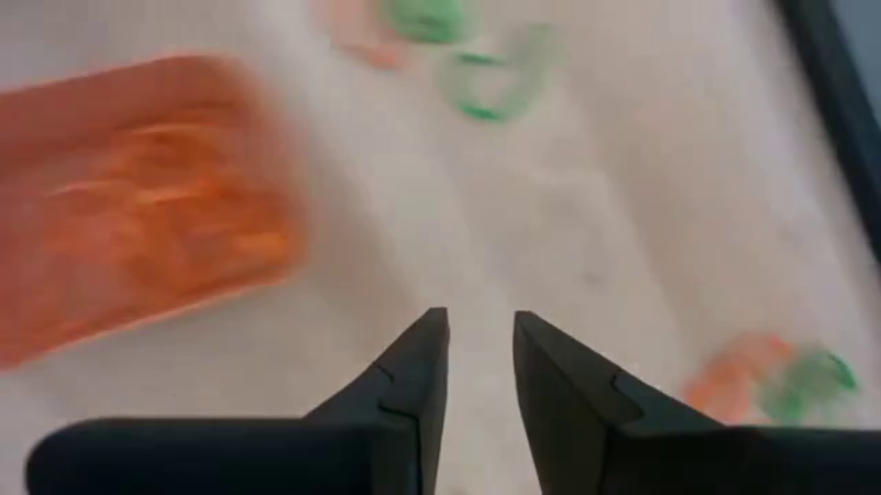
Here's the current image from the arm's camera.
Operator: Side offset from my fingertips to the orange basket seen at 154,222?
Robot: For the orange basket seen at 154,222: 15.8 centimetres to the left.
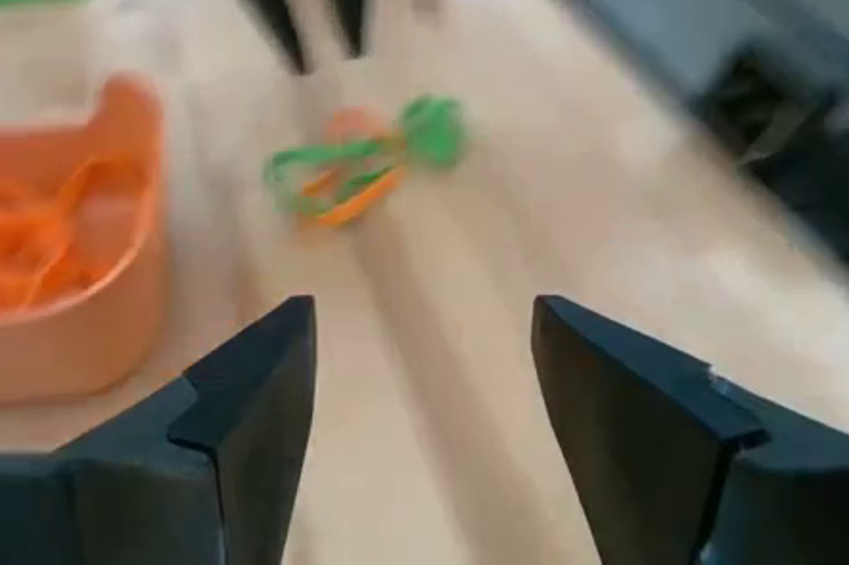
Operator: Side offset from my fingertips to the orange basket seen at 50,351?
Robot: For the orange basket seen at 50,351: 9.5 centimetres to the left.
